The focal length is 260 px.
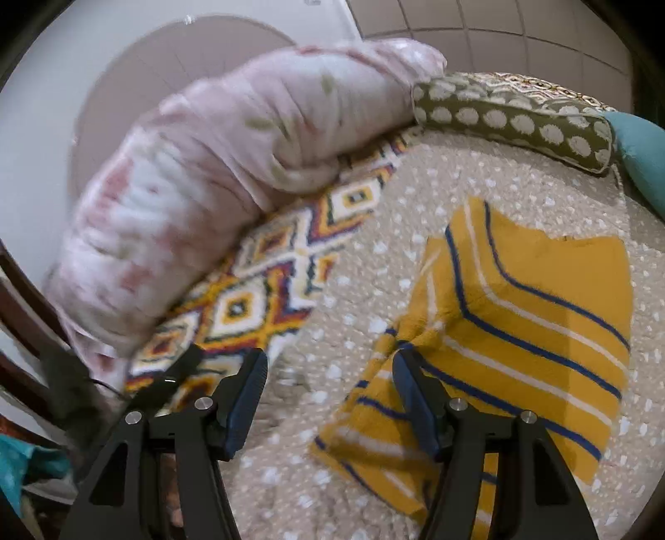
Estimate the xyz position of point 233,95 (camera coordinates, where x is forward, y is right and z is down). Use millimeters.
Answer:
(254, -127, -255)

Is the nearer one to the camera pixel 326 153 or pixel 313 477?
pixel 313 477

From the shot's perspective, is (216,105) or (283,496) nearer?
(283,496)

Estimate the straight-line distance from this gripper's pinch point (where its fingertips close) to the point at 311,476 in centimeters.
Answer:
12.8

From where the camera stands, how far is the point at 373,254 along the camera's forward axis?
0.28m

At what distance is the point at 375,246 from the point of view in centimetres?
28.9

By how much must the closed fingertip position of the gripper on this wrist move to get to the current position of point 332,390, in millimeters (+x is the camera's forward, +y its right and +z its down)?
(82, 3, 55)

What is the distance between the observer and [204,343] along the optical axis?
11.86 inches

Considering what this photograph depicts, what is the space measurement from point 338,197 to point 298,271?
0.15 metres

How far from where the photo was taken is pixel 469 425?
0.06 meters

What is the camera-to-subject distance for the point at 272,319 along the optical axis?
11.23 inches

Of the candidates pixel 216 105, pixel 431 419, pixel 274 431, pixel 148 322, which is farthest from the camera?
pixel 148 322

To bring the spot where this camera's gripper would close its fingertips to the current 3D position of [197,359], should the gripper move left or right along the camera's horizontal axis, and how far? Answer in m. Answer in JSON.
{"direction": "left", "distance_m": 0.101}

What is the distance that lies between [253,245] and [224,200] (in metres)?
0.09

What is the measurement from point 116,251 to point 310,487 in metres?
0.37

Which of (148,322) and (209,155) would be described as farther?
(148,322)

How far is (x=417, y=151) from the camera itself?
387mm

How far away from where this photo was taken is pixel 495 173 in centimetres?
29.5

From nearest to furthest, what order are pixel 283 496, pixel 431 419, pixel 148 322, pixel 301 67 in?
pixel 431 419 < pixel 283 496 < pixel 301 67 < pixel 148 322

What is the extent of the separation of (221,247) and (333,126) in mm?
261

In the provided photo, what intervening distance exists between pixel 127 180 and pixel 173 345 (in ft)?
0.83

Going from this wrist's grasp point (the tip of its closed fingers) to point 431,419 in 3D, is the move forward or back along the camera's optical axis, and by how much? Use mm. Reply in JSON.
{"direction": "back", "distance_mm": 58}

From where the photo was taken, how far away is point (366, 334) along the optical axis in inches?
9.11

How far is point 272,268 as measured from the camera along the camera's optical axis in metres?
0.33

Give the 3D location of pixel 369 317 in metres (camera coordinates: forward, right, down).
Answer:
(0.239, 0.039, 0.030)

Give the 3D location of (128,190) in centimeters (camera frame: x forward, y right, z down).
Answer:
(25.9, -28.2, -13.5)

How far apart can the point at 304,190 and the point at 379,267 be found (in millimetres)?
204
